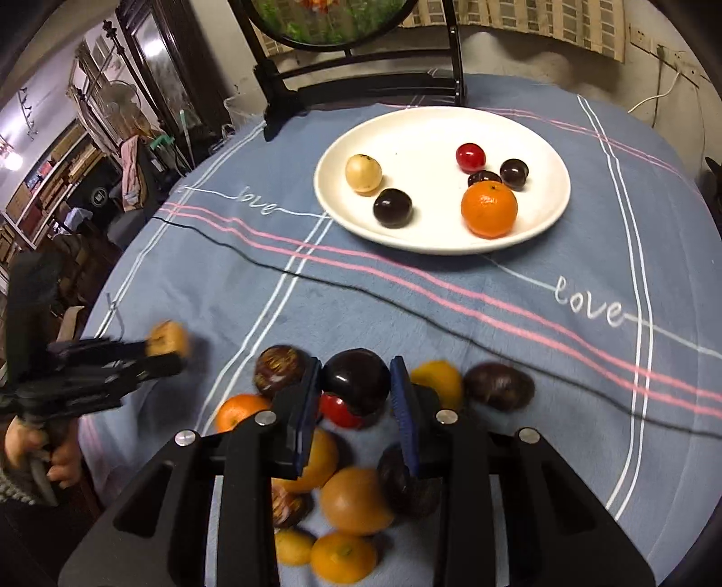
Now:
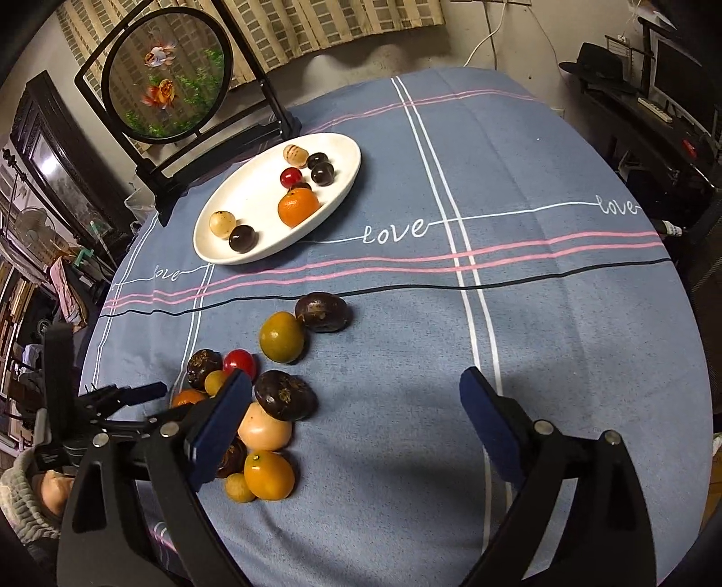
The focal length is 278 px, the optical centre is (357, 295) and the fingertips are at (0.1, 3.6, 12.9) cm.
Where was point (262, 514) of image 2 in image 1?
[307, 579]
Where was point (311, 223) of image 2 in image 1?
[505, 240]
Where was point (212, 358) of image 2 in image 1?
[303, 366]
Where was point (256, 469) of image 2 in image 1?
[339, 560]
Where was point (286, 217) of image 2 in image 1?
[475, 216]
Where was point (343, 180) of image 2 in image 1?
[542, 199]
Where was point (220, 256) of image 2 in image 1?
[350, 217]
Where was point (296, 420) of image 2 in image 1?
[407, 516]
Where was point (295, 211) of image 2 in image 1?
[492, 214]
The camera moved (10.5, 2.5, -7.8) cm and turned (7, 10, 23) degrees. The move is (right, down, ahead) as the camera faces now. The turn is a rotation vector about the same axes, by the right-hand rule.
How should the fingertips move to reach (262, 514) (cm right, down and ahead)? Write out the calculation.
Same point in image 1: (307, 579)
Lens distortion: too large to triangulate
Estimated depth ≈ 16.0 cm
Right of the camera ≈ -7.6 cm
Down from the camera ≈ 17.4 cm
From the fingertips = (right, down, depth) - fingertips = (-7.6, 17.4, 16.0) - (0.1, 3.6, 12.9) = (-7.7, 13.8, 3.1) cm
Between the fingers? no
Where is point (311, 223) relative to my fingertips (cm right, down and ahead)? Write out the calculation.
Same point in image 1: (505, 240)
Lens distortion: too large to triangulate
Estimated depth ≈ 26.9 cm
Right of the camera ≈ -4.7 cm
Down from the camera ≈ -7.2 cm
From the fingertips = (right, down, depth) - fingertips = (-4.7, -7.2, 26.9) - (0.1, 3.6, 12.9) = (-4.8, -10.8, 14.0) cm
Between the fingers? no
